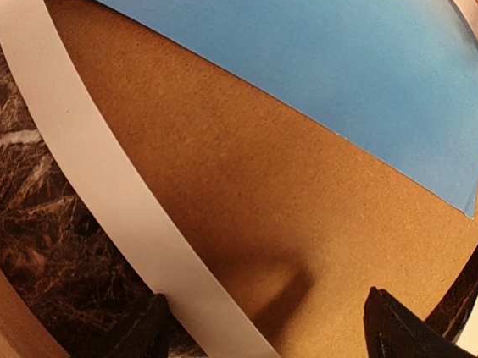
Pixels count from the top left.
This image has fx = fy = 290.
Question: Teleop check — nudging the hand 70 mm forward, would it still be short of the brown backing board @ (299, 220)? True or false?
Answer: false

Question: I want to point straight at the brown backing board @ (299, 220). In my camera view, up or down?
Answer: up

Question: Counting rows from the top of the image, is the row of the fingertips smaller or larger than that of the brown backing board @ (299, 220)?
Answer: larger

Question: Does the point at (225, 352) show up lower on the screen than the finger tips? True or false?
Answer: true

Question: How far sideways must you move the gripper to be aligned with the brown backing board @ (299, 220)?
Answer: right: 13 mm

